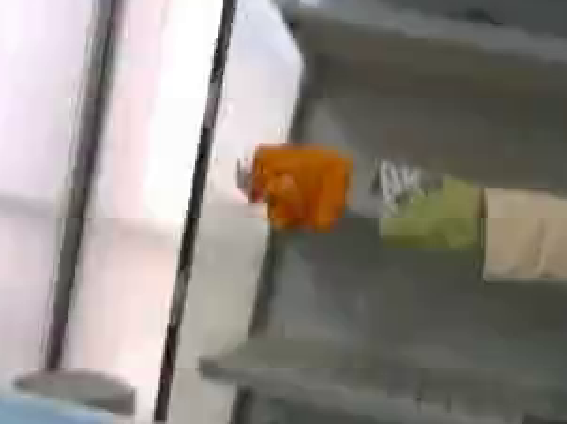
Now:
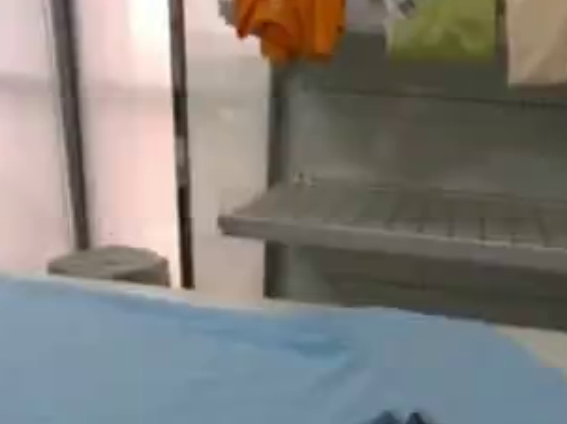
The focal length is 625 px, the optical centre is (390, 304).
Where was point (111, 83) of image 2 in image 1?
[117, 219]
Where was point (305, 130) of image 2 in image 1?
[293, 289]
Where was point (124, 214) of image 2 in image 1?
[101, 341]
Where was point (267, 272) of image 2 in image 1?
[233, 418]
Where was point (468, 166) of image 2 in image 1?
[440, 342]
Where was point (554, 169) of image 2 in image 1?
[519, 355]
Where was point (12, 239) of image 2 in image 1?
out of view
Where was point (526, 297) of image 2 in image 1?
out of view
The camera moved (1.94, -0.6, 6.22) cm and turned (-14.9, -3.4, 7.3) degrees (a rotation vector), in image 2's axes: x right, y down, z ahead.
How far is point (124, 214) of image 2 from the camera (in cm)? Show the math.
In image 1: (101, 341)
Lens distortion: small
With the camera's turn undone = (101, 341) rotated by (14.9, 3.4, -7.3) degrees = (139, 212)
Disparity in x = 139 - 124 = 15 px
Pixels from centre = 139 - 390 = -251 px
Depth = (focal length * move right - pixels from centre * move ahead) / disparity = (625 * 1.94 - (-251) * 6.22) / 15 = (1212.5 - (-1561.22)) / 15 = 2773.72 / 15 = 184.9 cm
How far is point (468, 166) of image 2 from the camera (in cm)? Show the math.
In image 1: (440, 342)
Lens distortion: small
With the camera's turn undone = (440, 342) rotated by (14.9, 3.4, -7.3) degrees = (473, 168)
Disparity in x = 473 - 468 = 5 px, too small to triangulate
Depth ≈ 139.4 cm
